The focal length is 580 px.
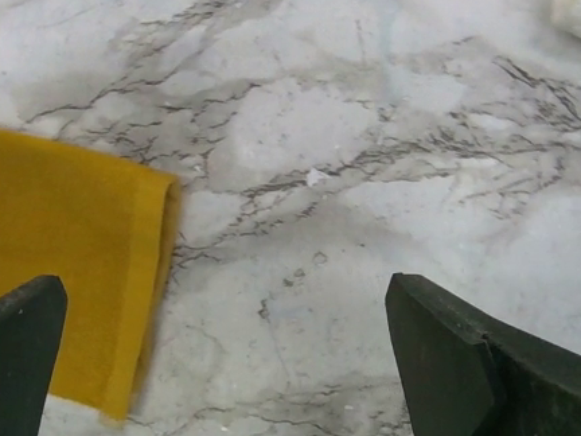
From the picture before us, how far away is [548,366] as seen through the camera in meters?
0.088

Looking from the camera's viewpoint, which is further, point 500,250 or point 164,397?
point 164,397

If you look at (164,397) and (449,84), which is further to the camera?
(164,397)

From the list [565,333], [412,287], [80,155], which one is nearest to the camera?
[412,287]

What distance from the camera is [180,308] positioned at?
28.0cm

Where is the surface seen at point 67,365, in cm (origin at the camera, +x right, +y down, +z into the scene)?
(-11.1, 7.3, 28.2)

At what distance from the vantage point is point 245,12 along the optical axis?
0.274 m

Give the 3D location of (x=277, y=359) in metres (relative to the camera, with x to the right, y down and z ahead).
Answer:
(-0.006, 0.066, 0.273)

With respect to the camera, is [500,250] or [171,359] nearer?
[500,250]

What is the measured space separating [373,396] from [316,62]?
0.154 m

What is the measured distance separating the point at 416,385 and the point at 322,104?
16.7 cm

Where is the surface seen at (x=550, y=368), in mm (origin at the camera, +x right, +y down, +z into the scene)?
(38, 22, 87)

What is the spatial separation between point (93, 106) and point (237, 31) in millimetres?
81

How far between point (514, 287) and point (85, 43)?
0.767ft

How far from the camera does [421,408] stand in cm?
12.8

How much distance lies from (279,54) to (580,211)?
14.8cm

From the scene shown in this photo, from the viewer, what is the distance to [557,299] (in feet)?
0.832

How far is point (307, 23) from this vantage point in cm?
27.0

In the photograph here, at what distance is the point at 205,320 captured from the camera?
0.278 meters

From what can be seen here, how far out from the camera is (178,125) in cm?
28.0

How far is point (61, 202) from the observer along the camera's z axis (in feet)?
0.923

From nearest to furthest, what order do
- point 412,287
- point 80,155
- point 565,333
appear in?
point 412,287 < point 565,333 < point 80,155

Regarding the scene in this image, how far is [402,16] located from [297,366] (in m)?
0.166
